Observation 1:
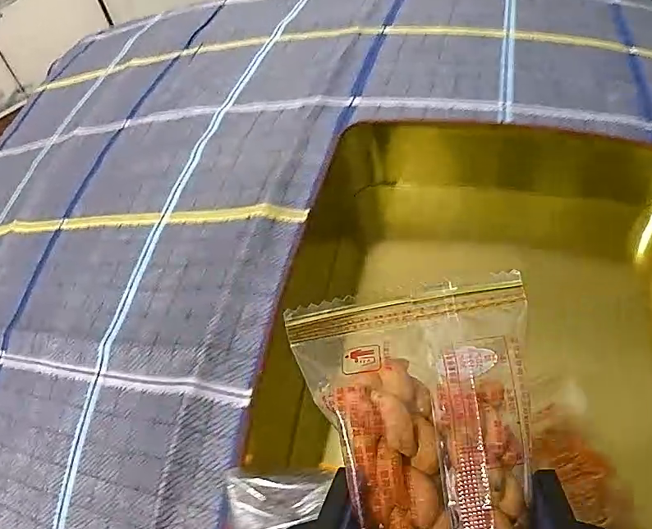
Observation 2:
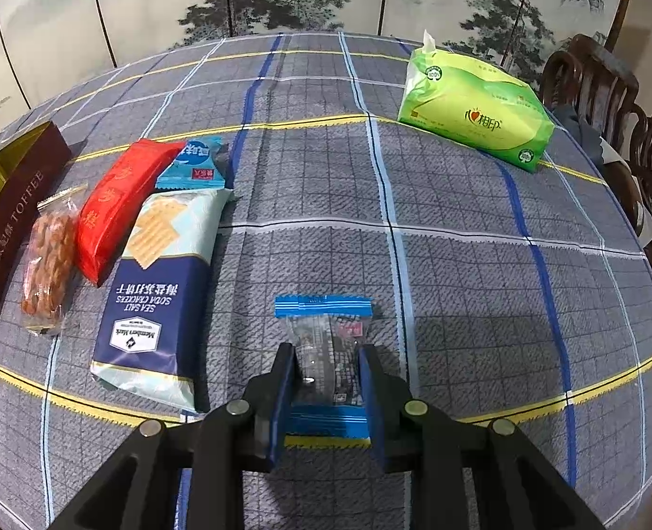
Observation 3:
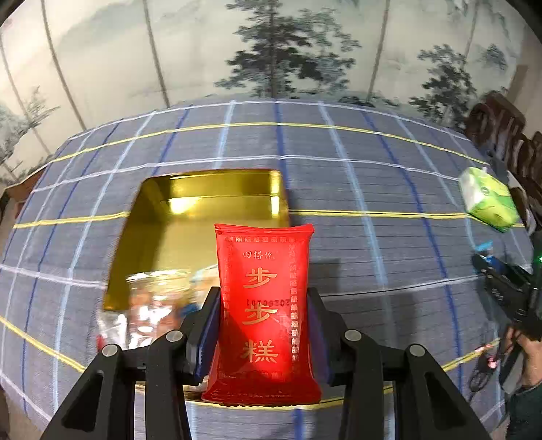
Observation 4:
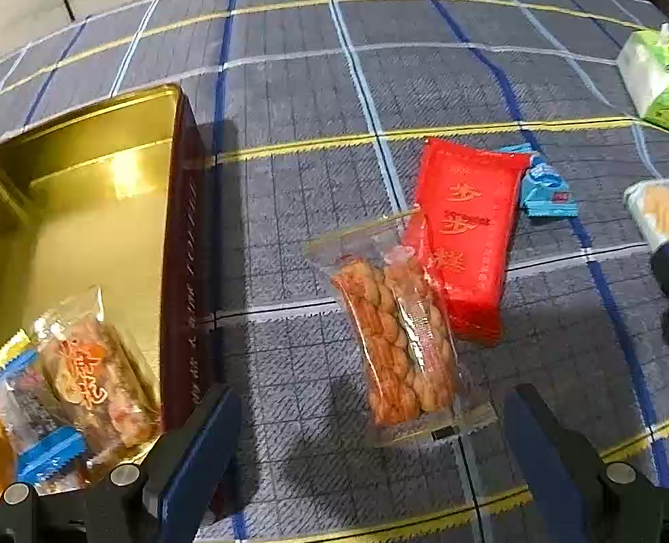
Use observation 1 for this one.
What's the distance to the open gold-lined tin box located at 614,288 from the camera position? approx. 21.7 cm
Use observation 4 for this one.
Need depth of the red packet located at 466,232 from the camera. approx. 19.6 cm
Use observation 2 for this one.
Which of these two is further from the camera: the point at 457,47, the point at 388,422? the point at 457,47
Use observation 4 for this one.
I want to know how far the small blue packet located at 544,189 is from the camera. approx. 20.3 cm
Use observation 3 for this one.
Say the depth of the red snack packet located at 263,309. approx. 10.1 cm
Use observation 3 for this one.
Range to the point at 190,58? approx. 71.5 cm
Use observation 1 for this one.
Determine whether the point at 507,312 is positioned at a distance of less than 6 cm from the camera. nope
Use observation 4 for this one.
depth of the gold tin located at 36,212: approx. 24.4 cm
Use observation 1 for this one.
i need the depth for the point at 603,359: approx. 19.7 cm
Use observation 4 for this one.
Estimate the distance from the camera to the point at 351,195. approx. 23.4 cm
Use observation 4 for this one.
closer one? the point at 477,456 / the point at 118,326 the point at 477,456
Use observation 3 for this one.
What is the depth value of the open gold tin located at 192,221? approx. 27.1 cm
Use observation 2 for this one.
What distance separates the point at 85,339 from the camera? approx. 12.2 cm
